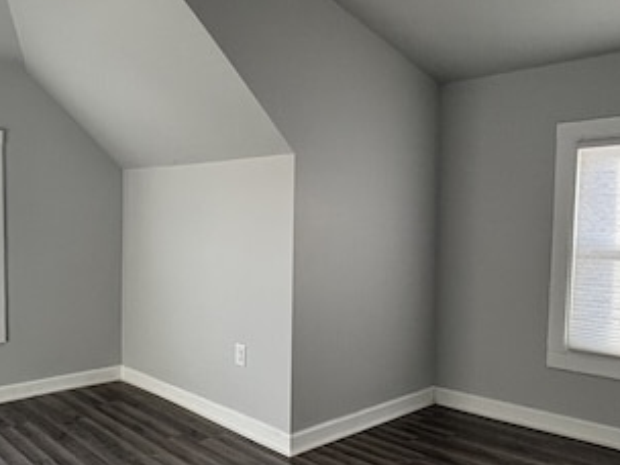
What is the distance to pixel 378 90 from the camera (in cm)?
399

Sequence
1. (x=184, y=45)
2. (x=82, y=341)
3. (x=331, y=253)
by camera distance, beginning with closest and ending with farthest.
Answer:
(x=184, y=45) → (x=331, y=253) → (x=82, y=341)

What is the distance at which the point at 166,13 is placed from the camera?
9.45 feet

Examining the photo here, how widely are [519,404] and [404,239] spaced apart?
1.31 metres

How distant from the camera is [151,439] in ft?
11.4

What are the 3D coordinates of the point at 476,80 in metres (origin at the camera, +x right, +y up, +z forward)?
(1.07, 1.03, 4.47)

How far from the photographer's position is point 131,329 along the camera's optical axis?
457cm

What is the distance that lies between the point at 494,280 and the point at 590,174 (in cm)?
86

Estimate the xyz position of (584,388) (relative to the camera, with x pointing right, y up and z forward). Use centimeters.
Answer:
(161, -96, 409)

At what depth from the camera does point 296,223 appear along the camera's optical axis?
11.3ft

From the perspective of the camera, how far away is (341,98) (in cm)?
370

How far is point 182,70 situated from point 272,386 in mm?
1883

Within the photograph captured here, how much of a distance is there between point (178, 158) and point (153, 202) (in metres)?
0.51

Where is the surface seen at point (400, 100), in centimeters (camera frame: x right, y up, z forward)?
(55, 87, 421)

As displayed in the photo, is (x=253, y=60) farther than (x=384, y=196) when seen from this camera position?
No

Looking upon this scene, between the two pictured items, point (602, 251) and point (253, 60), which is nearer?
point (253, 60)

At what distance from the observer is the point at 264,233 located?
3574 mm

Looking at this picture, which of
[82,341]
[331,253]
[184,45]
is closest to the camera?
[184,45]

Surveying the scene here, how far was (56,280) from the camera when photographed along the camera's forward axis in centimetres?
422

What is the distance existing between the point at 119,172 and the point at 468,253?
105 inches

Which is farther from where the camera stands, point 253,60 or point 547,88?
point 547,88

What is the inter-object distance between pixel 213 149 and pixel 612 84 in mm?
2362

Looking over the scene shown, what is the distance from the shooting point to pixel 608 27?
367 cm
